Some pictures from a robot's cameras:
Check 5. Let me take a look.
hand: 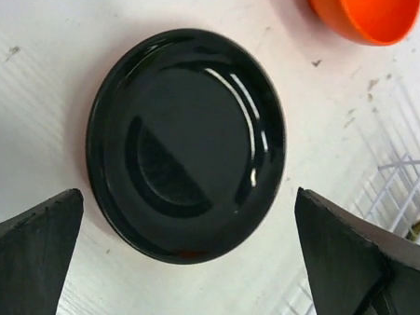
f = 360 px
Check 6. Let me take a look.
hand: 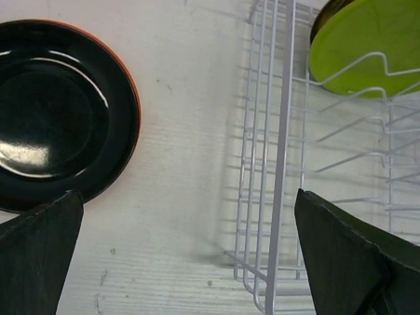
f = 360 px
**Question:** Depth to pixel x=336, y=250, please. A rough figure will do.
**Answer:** About 11 cm.

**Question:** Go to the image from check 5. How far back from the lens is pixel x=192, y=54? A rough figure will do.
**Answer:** About 23 cm.

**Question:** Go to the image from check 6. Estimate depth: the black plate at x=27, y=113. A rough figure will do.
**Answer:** The depth is 28 cm.

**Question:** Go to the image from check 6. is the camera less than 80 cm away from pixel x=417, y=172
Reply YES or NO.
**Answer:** YES.

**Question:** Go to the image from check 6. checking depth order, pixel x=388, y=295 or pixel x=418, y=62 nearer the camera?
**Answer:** Pixel x=388, y=295 is in front.

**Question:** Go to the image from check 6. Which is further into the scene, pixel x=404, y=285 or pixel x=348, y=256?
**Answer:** My answer is pixel x=348, y=256.

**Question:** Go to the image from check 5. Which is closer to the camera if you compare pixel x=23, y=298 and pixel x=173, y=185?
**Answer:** Pixel x=23, y=298 is nearer the lens.

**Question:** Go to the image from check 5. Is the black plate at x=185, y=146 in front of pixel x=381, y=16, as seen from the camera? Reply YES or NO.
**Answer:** YES.

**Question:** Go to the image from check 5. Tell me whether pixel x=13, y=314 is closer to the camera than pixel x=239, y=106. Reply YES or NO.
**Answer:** YES.

